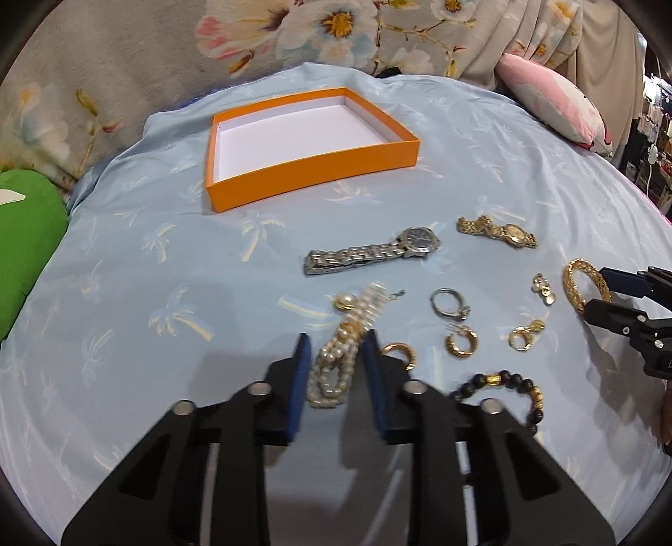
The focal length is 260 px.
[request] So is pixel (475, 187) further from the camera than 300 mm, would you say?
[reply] Nope
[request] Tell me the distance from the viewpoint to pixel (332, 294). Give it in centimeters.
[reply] 14.9 cm
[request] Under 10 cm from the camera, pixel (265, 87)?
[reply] Nope
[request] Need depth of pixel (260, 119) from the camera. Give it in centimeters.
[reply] 32.7 cm
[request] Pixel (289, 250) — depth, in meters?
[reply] 0.174 m
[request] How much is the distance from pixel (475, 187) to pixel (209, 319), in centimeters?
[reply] 25.3 cm
